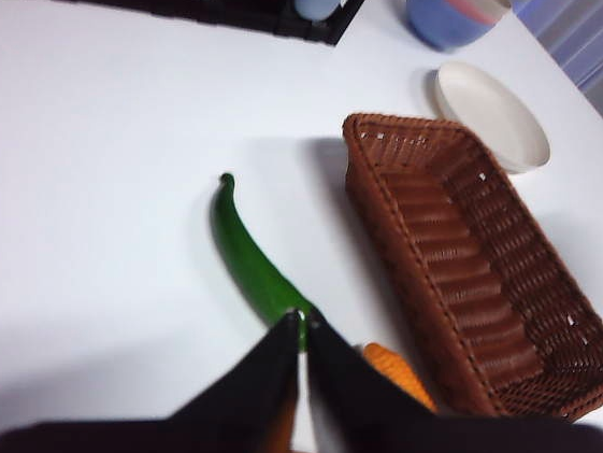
In the wrist-mounted camera's picture, how far above or below the tool's aim does the basket at (513, 341) appear, in inches? Roughly is fine. Answer: 7 inches down
would 23 inches of forward travel leave the gripper short of the basket at (513, 341)
Return a boolean. Answer: false
The basket at (513, 341), left of the hand or right of it? Answer: right
